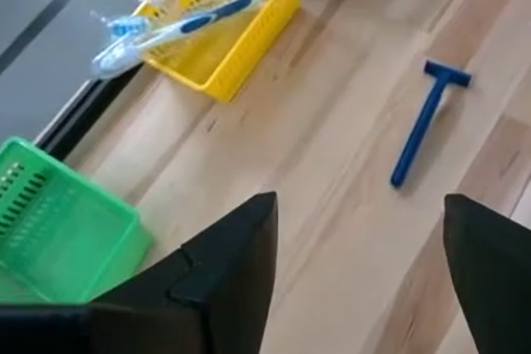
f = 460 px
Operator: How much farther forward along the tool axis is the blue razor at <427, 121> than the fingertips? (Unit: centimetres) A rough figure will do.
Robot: Roughly 26 centimetres
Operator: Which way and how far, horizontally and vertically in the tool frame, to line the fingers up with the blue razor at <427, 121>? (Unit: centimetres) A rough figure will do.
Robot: 8 centimetres to the right, then 6 centimetres down
